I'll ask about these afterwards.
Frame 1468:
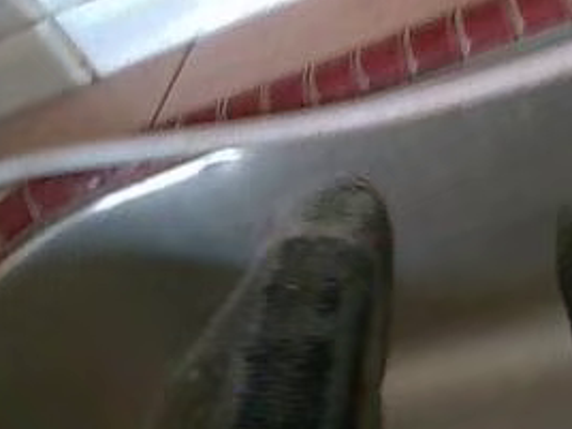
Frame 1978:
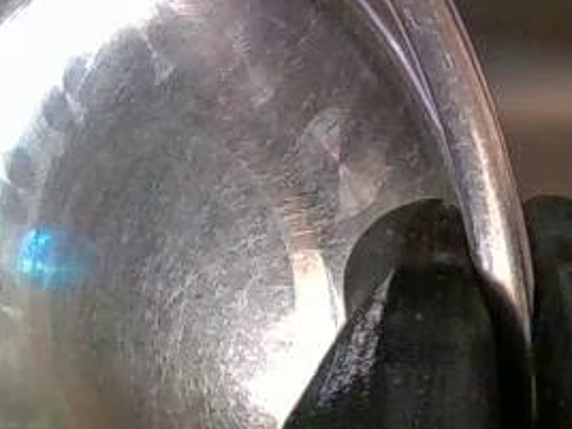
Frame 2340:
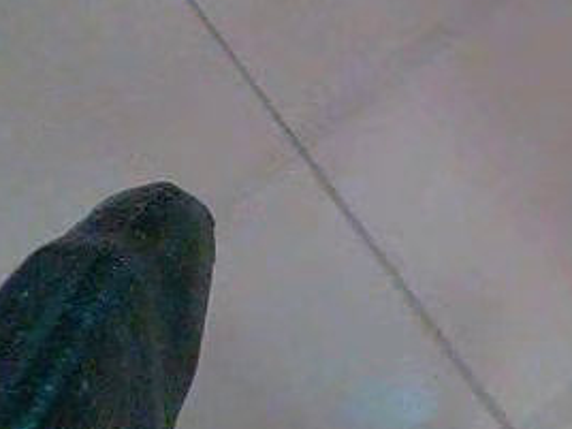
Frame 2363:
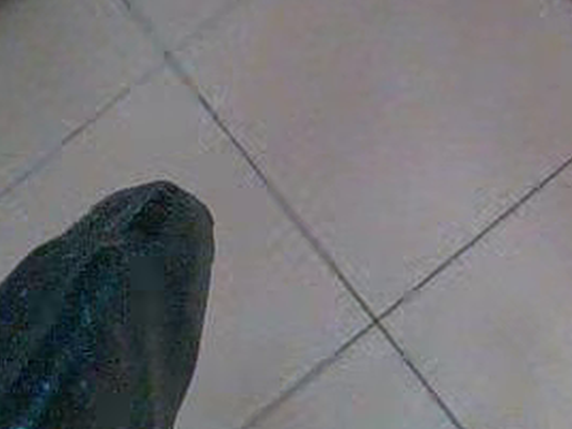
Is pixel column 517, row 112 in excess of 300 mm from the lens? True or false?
true
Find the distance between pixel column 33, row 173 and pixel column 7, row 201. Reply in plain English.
Estimated: 33 mm.
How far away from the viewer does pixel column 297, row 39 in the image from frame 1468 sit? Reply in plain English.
It's about 347 mm away.
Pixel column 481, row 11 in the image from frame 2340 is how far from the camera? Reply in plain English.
679 mm from the camera.
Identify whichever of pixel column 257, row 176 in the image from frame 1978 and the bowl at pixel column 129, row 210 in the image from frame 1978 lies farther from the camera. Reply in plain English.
The bowl at pixel column 129, row 210 in the image from frame 1978 is further.
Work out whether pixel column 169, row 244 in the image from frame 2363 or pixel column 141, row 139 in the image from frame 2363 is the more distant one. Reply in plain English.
That would be pixel column 141, row 139 in the image from frame 2363.
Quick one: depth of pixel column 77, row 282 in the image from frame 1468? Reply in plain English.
It's about 352 mm away.
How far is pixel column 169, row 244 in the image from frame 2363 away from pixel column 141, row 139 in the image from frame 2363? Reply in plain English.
Straight line: 693 mm.
